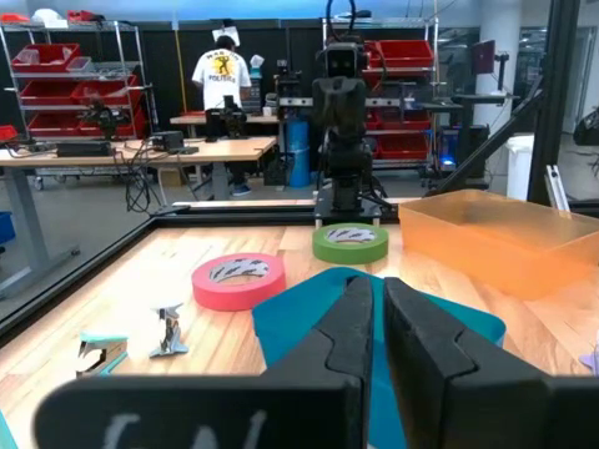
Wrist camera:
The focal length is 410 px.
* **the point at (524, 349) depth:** 0.372 metres
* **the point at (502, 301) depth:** 0.461 metres
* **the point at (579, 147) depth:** 0.761 metres
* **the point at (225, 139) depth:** 2.566 metres
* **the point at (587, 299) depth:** 0.450 metres
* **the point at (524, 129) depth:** 0.688 metres
